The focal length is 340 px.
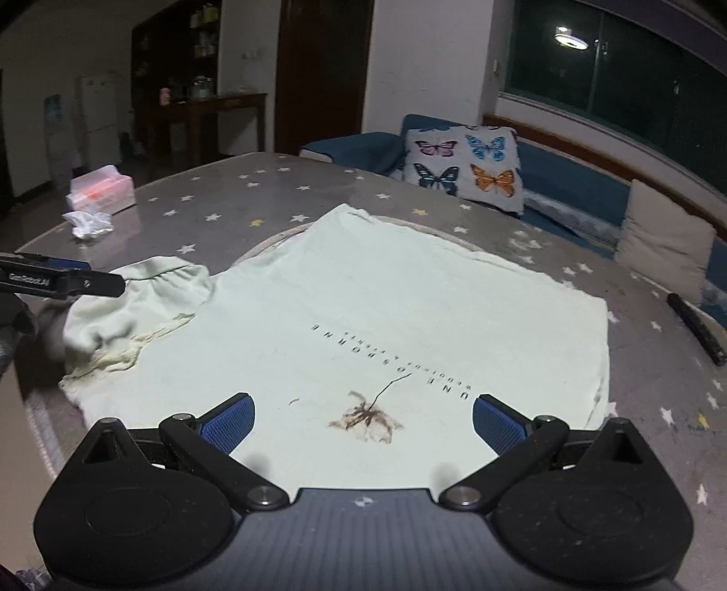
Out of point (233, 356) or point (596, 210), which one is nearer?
point (233, 356)

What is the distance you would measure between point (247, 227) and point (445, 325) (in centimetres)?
28.7

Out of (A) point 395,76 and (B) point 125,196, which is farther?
(A) point 395,76

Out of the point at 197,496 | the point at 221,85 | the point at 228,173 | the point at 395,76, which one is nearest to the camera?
the point at 197,496

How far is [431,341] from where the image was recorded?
0.916 ft

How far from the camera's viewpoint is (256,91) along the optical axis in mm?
2319

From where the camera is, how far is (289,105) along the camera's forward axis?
2.275 m

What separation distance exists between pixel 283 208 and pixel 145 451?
1.475ft

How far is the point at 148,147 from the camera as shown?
227.6 centimetres

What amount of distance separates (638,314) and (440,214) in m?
0.343

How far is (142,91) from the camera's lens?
9.943ft

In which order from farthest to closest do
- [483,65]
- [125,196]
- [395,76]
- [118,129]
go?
1. [118,129]
2. [395,76]
3. [483,65]
4. [125,196]

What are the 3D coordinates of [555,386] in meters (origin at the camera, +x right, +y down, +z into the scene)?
(0.158, 0.059, 0.244)

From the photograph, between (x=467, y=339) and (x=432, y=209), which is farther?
(x=432, y=209)

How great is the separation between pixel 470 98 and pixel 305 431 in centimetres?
207.2

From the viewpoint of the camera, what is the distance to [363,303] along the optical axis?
0.312 metres

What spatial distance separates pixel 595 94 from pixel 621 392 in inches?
101.35

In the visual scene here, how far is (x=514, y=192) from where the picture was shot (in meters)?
1.443

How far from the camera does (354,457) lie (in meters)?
0.189

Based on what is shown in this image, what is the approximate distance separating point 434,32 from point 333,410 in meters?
2.207

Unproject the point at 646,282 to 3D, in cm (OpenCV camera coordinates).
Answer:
(49.7, -5.8, 43.8)

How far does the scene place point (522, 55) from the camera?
5.723ft

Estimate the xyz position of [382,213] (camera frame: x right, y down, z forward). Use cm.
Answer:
(2.9, -15.2, 49.0)
